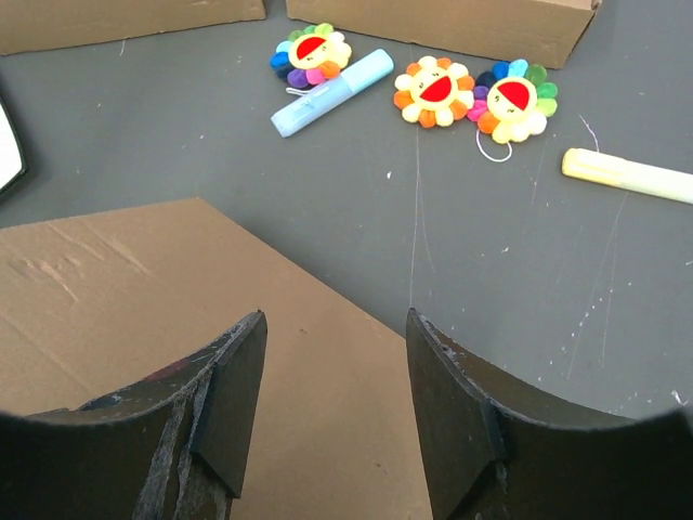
the spot at (x=219, y=377) depth	9 centimeters
the spot at (x=265, y=167) depth (from camera)	36 centimeters
further back: the spot at (x=175, y=146) or the spot at (x=680, y=334)	the spot at (x=175, y=146)
